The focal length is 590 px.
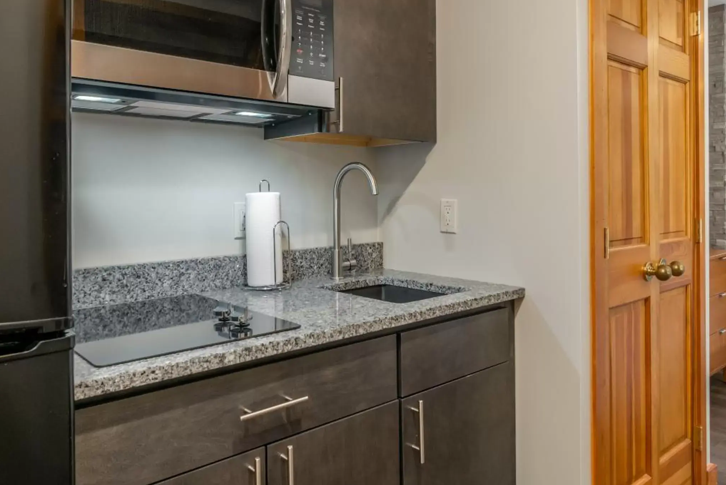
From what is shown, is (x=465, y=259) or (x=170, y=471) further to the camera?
(x=465, y=259)

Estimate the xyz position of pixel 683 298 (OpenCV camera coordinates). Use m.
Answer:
(1.26, 0.22, 2.28)

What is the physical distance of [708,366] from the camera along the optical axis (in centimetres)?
247

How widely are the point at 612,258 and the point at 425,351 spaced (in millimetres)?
695

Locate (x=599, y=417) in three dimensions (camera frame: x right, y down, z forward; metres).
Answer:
(0.71, 0.53, 1.77)

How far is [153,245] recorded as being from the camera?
176 centimetres

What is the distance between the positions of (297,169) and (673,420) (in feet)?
5.60

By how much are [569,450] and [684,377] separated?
2.84 feet

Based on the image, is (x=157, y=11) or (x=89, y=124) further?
(x=89, y=124)

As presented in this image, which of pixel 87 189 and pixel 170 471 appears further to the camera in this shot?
pixel 87 189

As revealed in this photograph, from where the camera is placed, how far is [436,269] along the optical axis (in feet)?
7.03

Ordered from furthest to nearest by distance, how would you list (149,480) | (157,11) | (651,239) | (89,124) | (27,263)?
(651,239), (89,124), (157,11), (149,480), (27,263)

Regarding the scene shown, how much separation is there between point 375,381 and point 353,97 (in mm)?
851

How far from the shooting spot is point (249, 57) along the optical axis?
1.52m

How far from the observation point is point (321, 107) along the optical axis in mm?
1706

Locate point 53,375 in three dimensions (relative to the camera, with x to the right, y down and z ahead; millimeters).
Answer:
(-424, 181, 832)

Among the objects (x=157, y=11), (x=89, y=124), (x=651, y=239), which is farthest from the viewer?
(x=651, y=239)

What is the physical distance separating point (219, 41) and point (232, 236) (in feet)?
2.23

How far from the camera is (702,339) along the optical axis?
7.70ft

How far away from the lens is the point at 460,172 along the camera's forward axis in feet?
6.63

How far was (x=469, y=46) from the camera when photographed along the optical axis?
6.42 ft

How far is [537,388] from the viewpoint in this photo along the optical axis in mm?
1828

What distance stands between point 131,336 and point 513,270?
1144mm
